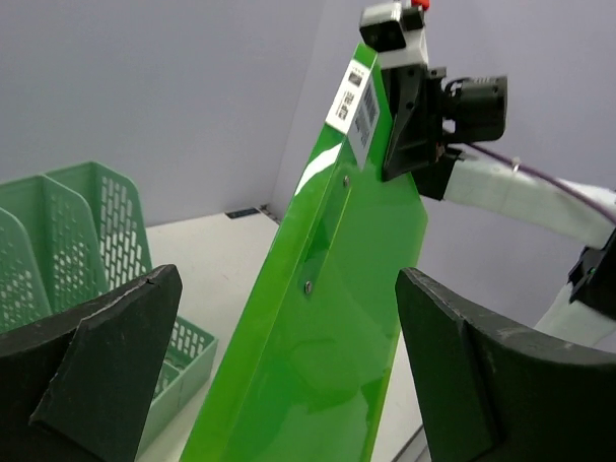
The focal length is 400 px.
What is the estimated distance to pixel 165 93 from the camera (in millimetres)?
792

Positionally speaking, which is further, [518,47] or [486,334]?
[518,47]

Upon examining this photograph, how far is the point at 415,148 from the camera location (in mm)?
400

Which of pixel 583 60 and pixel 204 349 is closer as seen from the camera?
pixel 204 349

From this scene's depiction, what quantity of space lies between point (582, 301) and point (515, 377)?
0.473 m

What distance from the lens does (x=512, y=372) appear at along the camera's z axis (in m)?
0.069

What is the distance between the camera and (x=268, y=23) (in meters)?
0.878

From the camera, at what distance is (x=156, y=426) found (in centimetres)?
51.4

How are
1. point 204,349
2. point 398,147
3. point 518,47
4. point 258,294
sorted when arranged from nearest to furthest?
point 258,294 < point 398,147 < point 204,349 < point 518,47

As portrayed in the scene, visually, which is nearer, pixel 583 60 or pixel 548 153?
pixel 583 60

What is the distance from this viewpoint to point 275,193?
1.200m

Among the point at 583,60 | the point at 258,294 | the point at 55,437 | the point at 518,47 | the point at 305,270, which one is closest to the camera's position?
the point at 55,437

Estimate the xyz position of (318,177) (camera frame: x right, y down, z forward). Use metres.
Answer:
(0.006, -0.035, 0.259)

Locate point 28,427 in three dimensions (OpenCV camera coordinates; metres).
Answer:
(-0.050, 0.035, 0.069)

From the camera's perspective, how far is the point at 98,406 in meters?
0.092

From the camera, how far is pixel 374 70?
0.315 m

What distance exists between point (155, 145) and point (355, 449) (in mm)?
734

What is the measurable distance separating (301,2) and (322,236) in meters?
0.843

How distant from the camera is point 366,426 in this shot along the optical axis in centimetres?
31.9

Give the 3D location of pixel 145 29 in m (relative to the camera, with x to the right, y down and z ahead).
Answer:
(-0.290, -0.359, 0.700)

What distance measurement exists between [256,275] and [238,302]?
0.102 metres

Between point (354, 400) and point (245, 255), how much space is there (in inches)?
26.56

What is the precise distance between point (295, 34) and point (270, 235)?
0.500 metres
